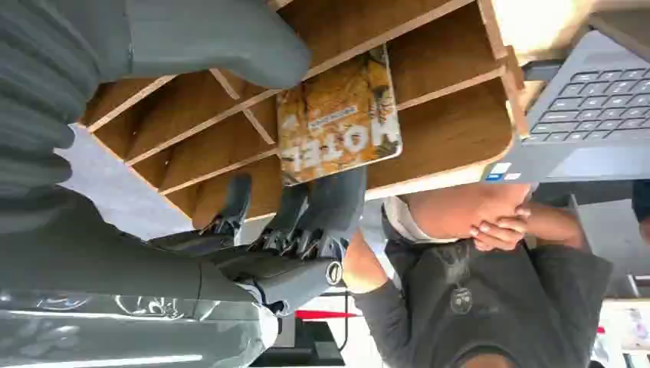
Input: Estimate the real-world distance between point (x=492, y=123) and point (x=497, y=109).
Output: 0.007 m
Input: Can you tell how far point (x=497, y=109) is from the camera?
Options: 0.143 m | 0.070 m
Output: 0.143 m
Input: Looking at this photo, is point (x=492, y=123) or point (x=514, y=342) farther from where the picture was taken?
Options: point (x=514, y=342) | point (x=492, y=123)
Output: point (x=514, y=342)
